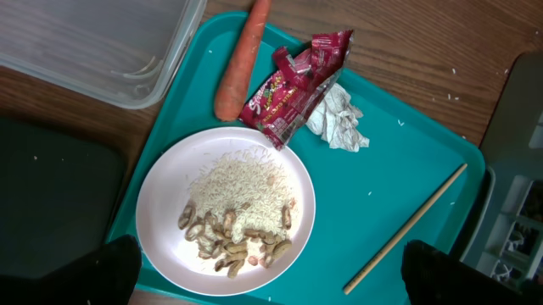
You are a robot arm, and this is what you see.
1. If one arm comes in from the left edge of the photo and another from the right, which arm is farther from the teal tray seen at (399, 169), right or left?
left
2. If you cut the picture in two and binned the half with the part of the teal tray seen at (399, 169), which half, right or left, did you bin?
right
